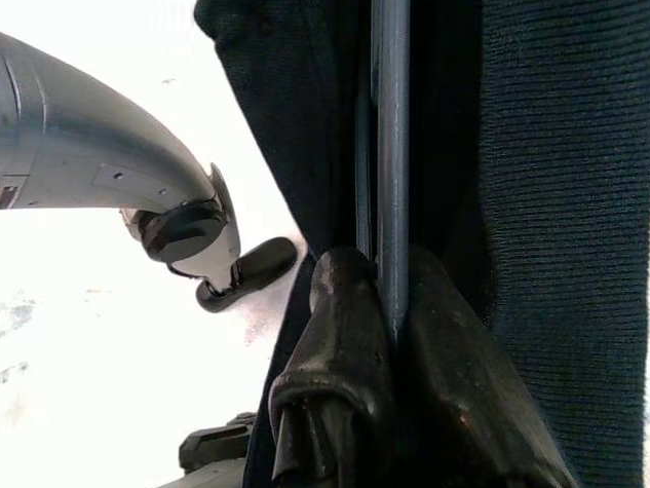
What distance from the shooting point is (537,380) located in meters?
0.085

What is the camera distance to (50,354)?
0.730 m

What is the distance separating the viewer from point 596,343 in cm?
8.2

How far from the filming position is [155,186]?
310 millimetres

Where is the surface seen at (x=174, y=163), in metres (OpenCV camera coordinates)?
(-0.116, -0.061, 0.315)

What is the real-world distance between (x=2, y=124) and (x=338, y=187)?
0.624 ft

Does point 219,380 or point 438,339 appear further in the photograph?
point 219,380

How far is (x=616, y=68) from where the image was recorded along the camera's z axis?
0.070 m

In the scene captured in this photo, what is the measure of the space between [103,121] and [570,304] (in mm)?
265

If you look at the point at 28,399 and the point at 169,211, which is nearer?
the point at 169,211

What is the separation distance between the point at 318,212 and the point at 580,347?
0.222 ft

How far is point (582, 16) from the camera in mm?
70

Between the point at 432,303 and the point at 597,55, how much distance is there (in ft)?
0.167

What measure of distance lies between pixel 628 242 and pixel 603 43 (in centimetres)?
3.8

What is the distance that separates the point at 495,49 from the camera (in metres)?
0.077

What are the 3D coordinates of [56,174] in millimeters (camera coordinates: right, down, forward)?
(-157, -41, 239)

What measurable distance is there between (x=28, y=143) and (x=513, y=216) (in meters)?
0.239

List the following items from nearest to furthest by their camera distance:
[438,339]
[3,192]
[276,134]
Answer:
[438,339]
[276,134]
[3,192]

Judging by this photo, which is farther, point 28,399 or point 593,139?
point 28,399

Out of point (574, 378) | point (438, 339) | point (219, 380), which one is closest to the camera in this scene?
point (438, 339)

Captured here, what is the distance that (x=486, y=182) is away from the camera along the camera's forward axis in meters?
0.085

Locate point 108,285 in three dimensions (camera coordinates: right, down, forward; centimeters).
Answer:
(-39.6, 7.5, 75.1)

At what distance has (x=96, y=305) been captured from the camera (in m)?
0.744
